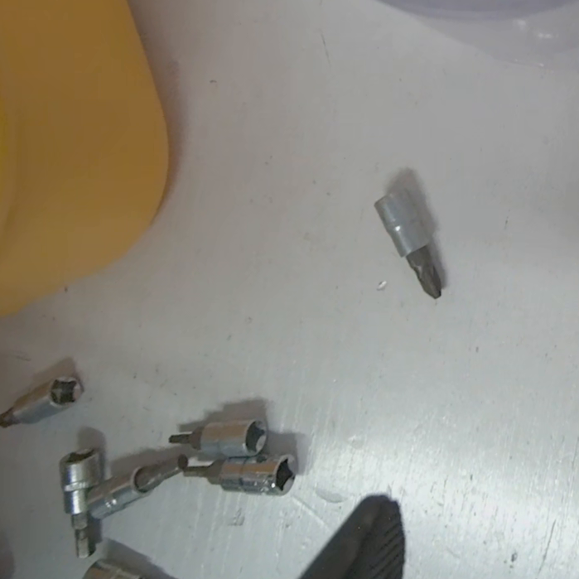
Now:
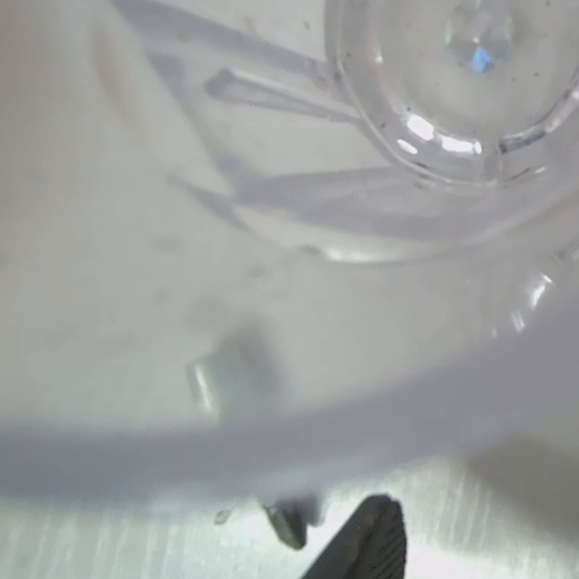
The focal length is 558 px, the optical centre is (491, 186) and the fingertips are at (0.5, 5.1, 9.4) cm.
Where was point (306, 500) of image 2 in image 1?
[440, 272]
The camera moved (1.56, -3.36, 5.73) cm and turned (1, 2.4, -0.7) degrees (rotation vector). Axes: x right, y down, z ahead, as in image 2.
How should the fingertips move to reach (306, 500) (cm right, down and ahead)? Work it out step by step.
Match in image 1: (440, 272)
Lens distortion: small
Without the rotation = (440, 272) rotated by (-1, -2.4, 0.7) degrees = (415, 282)
Disparity in y = 282 - 500 = -218 px
Pixels from centre = 282 - 186 = 96 px
Depth = (focal length * move down - pixels from centre * move ahead) / disparity = (558 * (-3.36) - 96 * 5.73) / (-218) = (-1874.88 - 550.08) / (-218) = -2424.96 / (-218) = 11.1 cm
Right of the camera: about -3.7 cm
Down from the camera: about 5.9 cm
Offset = (right, down, depth) - fingertips = (-3.7, 5.9, 11.1) - (0.5, 5.1, 9.4) = (-4.2, 0.8, 1.7) cm
Between the fingers? maybe
